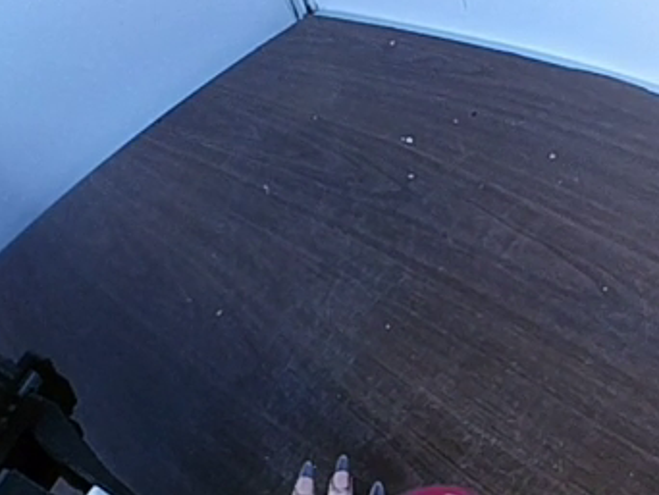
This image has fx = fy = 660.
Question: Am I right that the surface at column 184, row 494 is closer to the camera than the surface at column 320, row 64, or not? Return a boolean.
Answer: True

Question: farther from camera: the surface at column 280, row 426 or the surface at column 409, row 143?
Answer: The surface at column 409, row 143.

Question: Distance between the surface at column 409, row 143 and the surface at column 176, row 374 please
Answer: 29.5cm.

